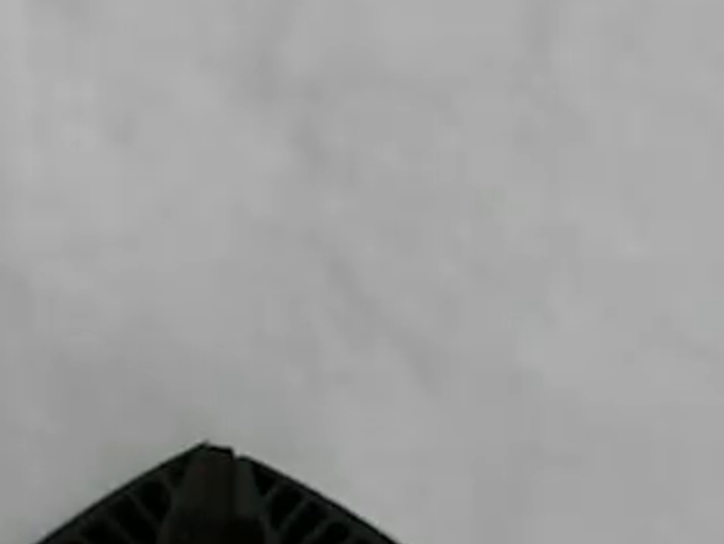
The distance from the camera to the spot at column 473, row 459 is 6 inches.
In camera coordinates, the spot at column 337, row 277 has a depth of 6 inches.
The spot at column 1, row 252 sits 5 inches from the camera.
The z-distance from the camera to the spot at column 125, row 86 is 6 inches.
